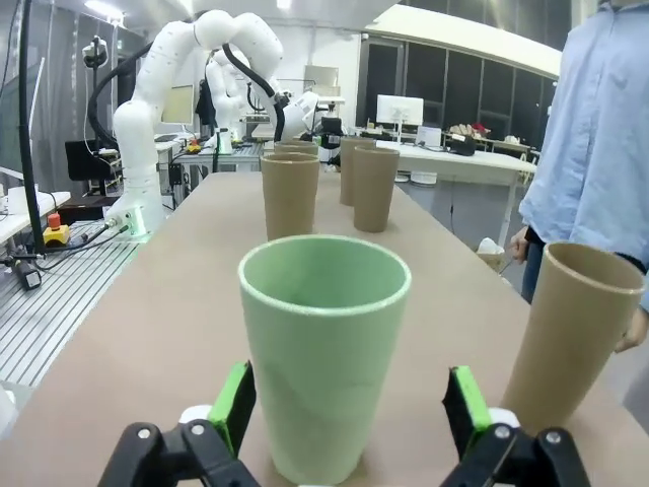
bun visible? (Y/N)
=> N
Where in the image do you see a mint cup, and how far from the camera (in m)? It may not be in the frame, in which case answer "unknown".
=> <325, 346>, 0.15 m
